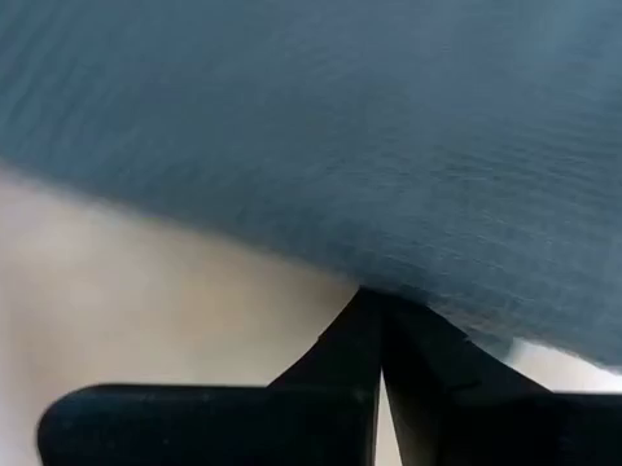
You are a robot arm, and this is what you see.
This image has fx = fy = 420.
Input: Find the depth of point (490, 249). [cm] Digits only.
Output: 10.1
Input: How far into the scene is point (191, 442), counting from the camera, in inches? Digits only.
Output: 1.4
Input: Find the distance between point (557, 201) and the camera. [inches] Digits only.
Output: 4.3
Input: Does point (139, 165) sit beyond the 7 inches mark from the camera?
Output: no
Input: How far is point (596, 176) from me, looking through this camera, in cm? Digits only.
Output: 11.2
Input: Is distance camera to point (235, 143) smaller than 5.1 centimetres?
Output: no
